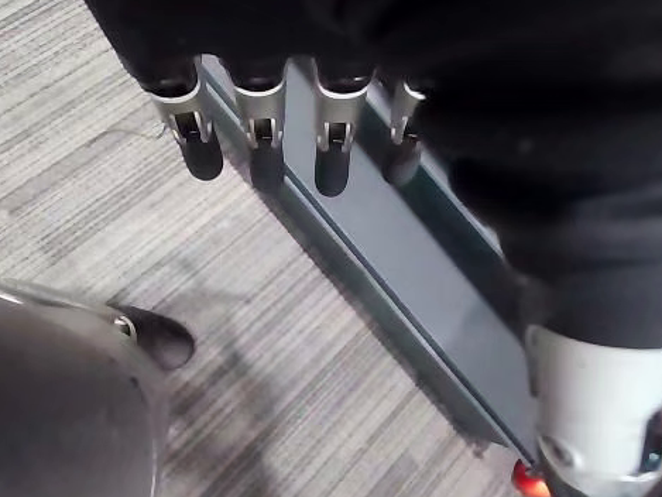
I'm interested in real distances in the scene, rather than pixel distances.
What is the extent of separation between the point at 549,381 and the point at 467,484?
64.5 cm

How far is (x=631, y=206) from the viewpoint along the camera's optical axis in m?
0.060

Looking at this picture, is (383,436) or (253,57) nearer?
(253,57)

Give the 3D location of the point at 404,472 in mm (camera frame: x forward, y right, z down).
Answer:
(597, 107, 323)

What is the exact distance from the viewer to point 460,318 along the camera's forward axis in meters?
0.519

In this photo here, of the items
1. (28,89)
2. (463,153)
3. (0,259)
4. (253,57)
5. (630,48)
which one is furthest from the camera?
(28,89)

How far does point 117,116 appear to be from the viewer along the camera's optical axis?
0.585 meters

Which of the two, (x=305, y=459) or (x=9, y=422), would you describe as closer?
(x=9, y=422)

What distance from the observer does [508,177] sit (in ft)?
0.220

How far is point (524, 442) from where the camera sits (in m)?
0.510

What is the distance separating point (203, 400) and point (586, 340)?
1.779 feet

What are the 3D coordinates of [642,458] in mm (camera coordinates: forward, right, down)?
(90, 66, 44)

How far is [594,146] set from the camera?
56mm

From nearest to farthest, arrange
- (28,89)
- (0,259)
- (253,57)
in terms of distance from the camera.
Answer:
(253,57), (0,259), (28,89)

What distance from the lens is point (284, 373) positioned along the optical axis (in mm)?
581

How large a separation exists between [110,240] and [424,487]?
1.823 feet

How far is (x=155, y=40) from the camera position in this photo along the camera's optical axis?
3.61 inches

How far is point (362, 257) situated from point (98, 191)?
0.355 metres

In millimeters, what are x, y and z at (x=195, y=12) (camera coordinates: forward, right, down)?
(82, -25, -43)

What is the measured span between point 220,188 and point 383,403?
1.273 feet

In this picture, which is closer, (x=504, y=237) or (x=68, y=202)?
(x=504, y=237)

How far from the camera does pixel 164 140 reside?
0.599m
